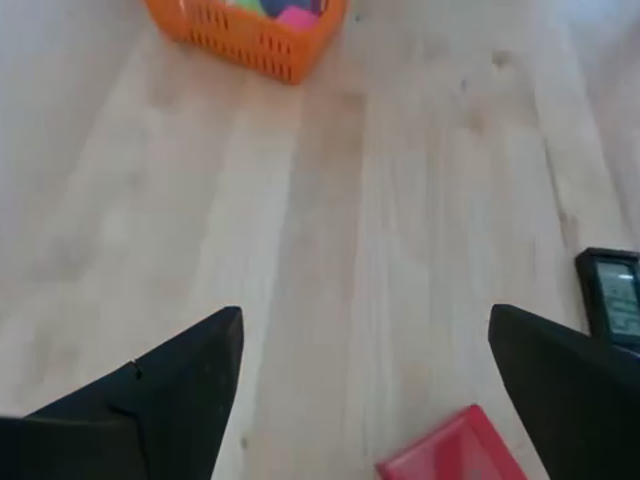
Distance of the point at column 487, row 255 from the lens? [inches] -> It's 10.9 in away.
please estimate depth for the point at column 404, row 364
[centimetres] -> 23.8 cm or so.
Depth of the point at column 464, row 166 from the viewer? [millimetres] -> Somewhere near 310 mm.
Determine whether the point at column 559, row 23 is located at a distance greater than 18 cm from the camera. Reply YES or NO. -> YES
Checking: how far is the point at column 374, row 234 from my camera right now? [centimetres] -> Roughly 27.7 cm.
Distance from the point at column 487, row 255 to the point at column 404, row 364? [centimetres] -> Best guess: 9.3 cm.
